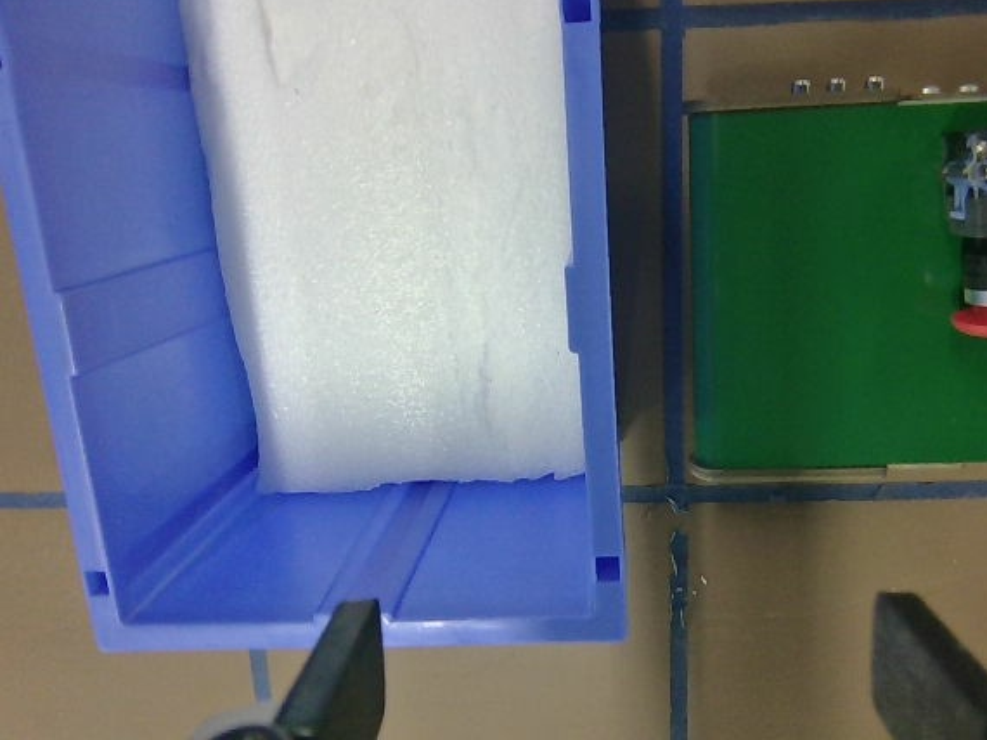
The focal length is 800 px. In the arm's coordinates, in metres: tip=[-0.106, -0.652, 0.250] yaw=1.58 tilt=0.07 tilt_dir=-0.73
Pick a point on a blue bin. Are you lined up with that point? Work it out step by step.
Blue bin: pixel (198, 562)
Spot straight below the gripper: (613, 438)
Error right in the image ≈ -0.179 m
Error up in the image ≈ -0.069 m
Image right, in the arm's axes = (cos(yaw), sin(yaw)) = (cos(1.58), sin(1.58)) = (-0.009, 1.000)
Image up, in the arm's axes = (-sin(yaw), cos(yaw)) = (-1.000, -0.009)
Move = error right * image right + error up * image up = -0.179 * (-0.009, 1.000) + (-0.069) * (-1.000, -0.009) = (0.071, -0.178) m
Target = tip + move = (-0.106, -0.652) + (0.071, -0.178) = (-0.035, -0.830) m
Distance to move = sqrt(0.071^2 + (-0.178)^2) = 0.192 m
Lined up (within 0.02 m)? 0.192 >= 0.02, so no
